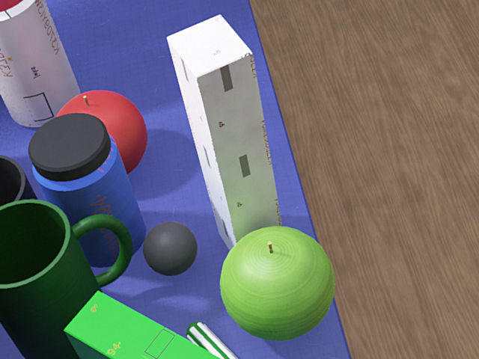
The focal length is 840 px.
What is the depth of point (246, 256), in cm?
57.8
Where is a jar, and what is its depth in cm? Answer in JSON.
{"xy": [86, 181], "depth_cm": 60.4}
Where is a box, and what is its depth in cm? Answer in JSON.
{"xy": [227, 126], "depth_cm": 54.4}
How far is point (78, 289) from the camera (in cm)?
58.7
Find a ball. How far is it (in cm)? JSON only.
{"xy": [170, 248], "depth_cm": 63.7}
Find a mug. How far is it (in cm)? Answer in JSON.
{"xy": [57, 286], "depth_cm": 56.5}
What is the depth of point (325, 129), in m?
1.90
